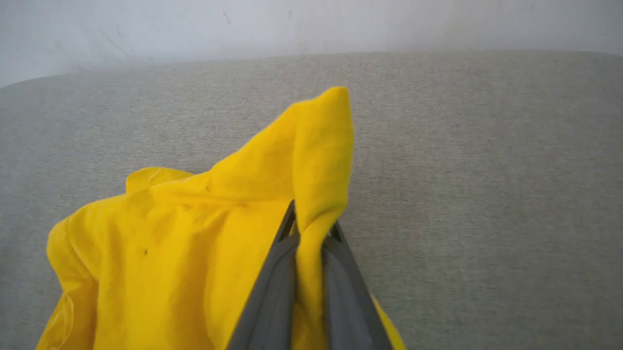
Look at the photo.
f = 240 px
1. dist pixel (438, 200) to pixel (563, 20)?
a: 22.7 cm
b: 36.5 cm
b
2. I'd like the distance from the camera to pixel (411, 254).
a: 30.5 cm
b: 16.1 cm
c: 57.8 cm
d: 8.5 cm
b
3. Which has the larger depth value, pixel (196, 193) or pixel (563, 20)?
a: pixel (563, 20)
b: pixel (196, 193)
a
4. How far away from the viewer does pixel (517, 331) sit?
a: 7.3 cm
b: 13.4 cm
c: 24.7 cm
b
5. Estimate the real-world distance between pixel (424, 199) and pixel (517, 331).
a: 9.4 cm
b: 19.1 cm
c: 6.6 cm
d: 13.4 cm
a
